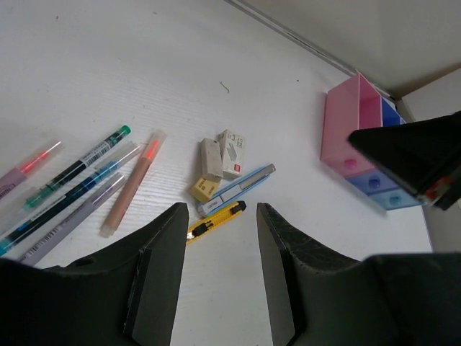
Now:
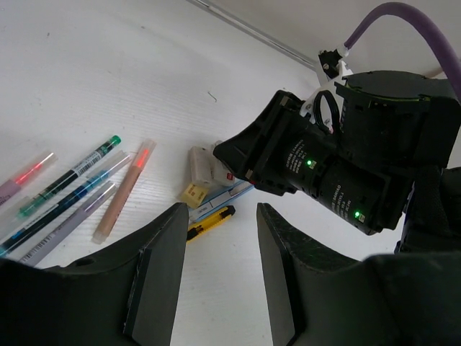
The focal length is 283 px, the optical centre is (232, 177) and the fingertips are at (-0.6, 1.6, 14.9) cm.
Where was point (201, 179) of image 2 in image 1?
[212, 172]
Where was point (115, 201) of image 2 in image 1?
[124, 194]
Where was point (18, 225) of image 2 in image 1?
[24, 216]
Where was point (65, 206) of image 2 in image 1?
[73, 198]
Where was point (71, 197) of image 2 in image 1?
[79, 188]
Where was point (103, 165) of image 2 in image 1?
[112, 156]
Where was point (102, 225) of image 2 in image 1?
[110, 219]
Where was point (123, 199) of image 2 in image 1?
[132, 191]
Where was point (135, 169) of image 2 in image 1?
[145, 160]
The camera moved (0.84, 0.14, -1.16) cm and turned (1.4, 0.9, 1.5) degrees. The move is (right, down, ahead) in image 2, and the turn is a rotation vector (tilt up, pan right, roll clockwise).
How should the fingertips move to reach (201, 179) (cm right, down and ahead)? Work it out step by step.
Match in image 1: (212, 172)
Lens distortion: small
Without the rotation = (212, 172) rotated by (-1.4, -0.9, -1.5) degrees = (207, 179)
Parallax in x = 207 − 201 = 6 px, too small to triangulate
Depth ≈ 31.8 cm
Right of the camera = (x − centre x) × depth ÷ focal length = (201 − 232) × 31.8 ÷ 283 = -3.5 cm
Down from the camera = (y − centre y) × depth ÷ focal length = (179 − 177) × 31.8 ÷ 283 = 0.2 cm
From the fingertips = (right, down, depth) − fingertips = (-3.5, 0.2, 31.8) − (-0.6, 1.6, 14.9) = (-2.9, -1.4, 16.9) cm
Between the fingers? no
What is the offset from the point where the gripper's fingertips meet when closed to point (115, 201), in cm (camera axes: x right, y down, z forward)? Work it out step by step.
Match in image 1: (124, 194)
Lens distortion: small
Without the rotation = (124, 194) rotated by (-1.4, -0.9, -1.5) degrees = (119, 204)
Parallax in x = 119 − 115 = 4 px, too small to triangulate
Depth ≈ 26.9 cm
Right of the camera = (x − centre x) × depth ÷ focal length = (115 − 232) × 26.9 ÷ 283 = -11.1 cm
Down from the camera = (y − centre y) × depth ÷ focal length = (201 − 177) × 26.9 ÷ 283 = 2.3 cm
From the fingertips = (right, down, depth) − fingertips = (-11.1, 2.3, 26.9) − (-0.6, 1.6, 14.9) = (-10.5, 0.7, 12.0) cm
Between the fingers? no
